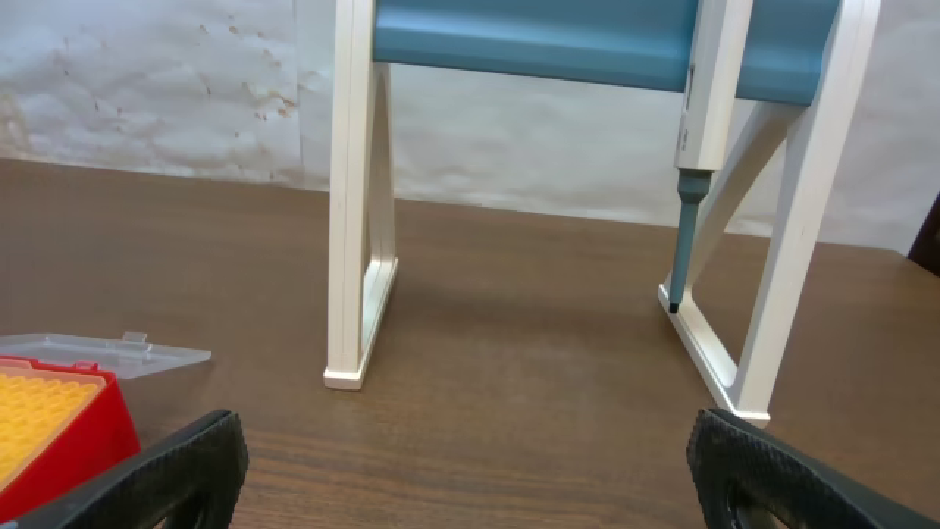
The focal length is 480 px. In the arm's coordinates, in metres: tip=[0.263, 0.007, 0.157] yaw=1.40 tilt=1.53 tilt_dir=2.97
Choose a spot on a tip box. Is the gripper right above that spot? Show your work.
Tip box: pixel (52, 419)
Spot straight below the gripper: below the picture
Gap right in the picture ≈ -0.190 m
Gap up in the picture ≈ 0.086 m
Picture right, in the arm's axes = (cos(yaw), sin(yaw)) = (cos(1.40), sin(1.40)) = (0.170, 0.985)
Picture up, in the arm's axes = (-sin(yaw), cos(yaw)) = (-0.985, 0.170)
Move = gap right × picture right + gap up × picture up = -0.190 × (0.170, 0.985) + 0.086 × (-0.985, 0.170) = (-0.117, -0.173) m
Goal = tip + move = (0.263, 0.007) + (-0.117, -0.173) = (0.146, -0.166) m
Length of the move = √((-0.117)² + (-0.173)²) = 0.209 m
Lined up (within 0.02 m)? 0.209 ≥ 0.02, so no
